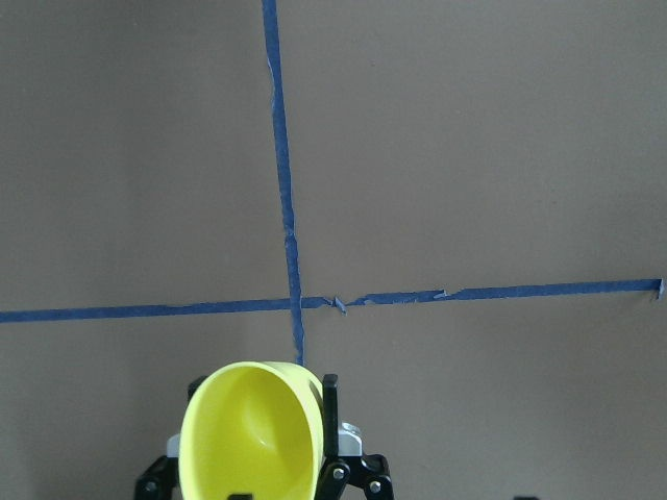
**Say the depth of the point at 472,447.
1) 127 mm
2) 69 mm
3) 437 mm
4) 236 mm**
3) 437 mm

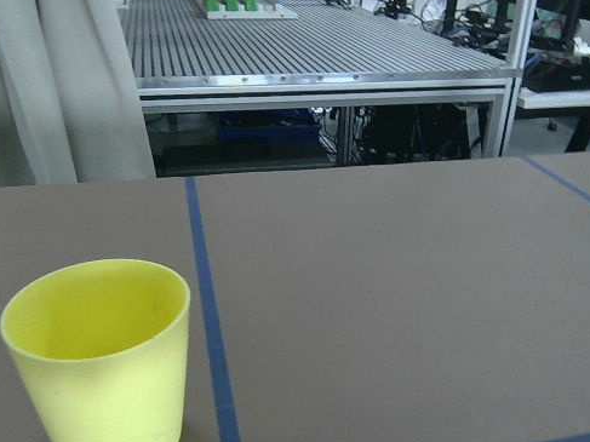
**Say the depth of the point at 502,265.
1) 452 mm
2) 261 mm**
1) 452 mm

